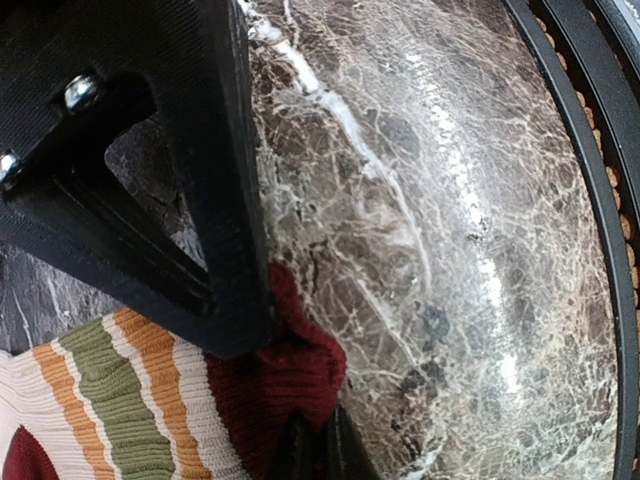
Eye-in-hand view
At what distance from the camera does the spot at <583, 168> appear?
8.3 centimeters

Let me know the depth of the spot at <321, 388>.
8.9 centimeters

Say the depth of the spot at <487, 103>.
9.0 centimeters

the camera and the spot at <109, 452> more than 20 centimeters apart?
Nope

